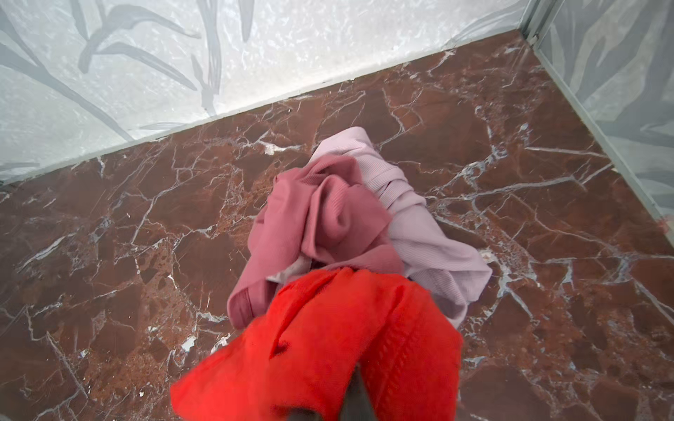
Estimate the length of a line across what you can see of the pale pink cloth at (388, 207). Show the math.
Physical size ≈ 25.3 cm
Edges: (325, 139), (475, 300)
Size in pixels = √((475 − 325)² + (300 − 139)²) = 220 px
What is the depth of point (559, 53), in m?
0.39
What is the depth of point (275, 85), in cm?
46.1
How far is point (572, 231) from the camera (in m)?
0.27
